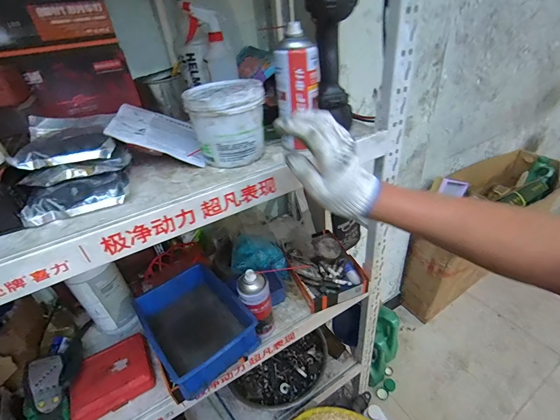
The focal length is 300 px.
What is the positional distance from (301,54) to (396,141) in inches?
10.53

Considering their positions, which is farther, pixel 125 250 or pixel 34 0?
pixel 34 0

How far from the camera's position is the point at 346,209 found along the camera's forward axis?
376mm

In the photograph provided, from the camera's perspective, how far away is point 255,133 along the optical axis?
1.549ft

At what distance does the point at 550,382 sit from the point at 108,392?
5.854 feet

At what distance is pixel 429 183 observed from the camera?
1.538 meters

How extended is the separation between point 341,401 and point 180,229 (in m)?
1.239

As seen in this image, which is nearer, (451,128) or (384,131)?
(384,131)

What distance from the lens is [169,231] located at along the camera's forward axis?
427 mm

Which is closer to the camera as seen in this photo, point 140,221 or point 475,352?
point 140,221

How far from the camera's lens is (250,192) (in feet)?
1.529

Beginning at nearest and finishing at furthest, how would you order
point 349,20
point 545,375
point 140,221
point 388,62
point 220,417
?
1. point 140,221
2. point 388,62
3. point 349,20
4. point 220,417
5. point 545,375

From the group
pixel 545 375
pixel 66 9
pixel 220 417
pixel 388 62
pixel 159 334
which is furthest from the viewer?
pixel 545 375

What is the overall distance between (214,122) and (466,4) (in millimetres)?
1204

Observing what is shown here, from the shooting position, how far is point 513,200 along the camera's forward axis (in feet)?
4.366

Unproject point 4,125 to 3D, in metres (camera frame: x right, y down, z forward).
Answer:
(-0.429, -0.132, 0.490)

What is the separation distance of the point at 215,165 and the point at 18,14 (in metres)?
0.429

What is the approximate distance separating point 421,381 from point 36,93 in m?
1.732

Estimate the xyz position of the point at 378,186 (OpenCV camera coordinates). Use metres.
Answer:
(0.126, -0.030, 0.385)

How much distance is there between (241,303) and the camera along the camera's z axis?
2.072 feet

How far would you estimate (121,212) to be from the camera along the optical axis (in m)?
0.407

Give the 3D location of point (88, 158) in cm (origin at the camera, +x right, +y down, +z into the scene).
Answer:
(-26.2, -7.0, 42.6)

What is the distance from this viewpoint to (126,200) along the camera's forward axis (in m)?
0.429
